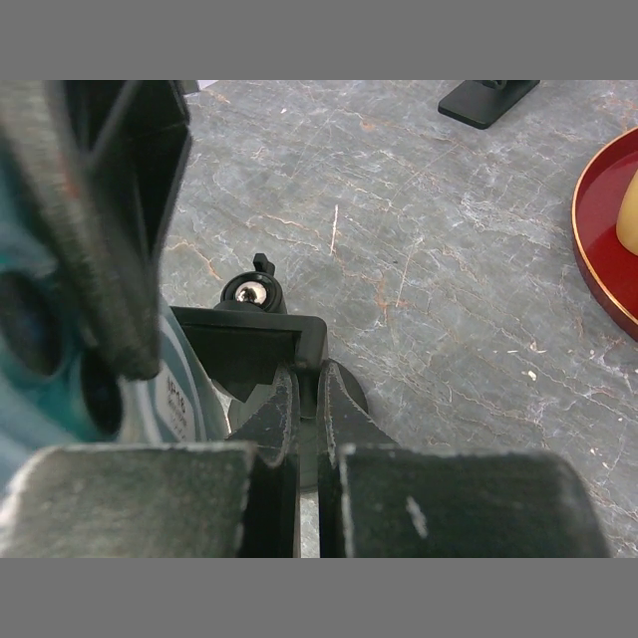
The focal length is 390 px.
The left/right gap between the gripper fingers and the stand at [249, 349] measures 2 cm to the left.
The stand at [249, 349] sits 15 cm from the camera.
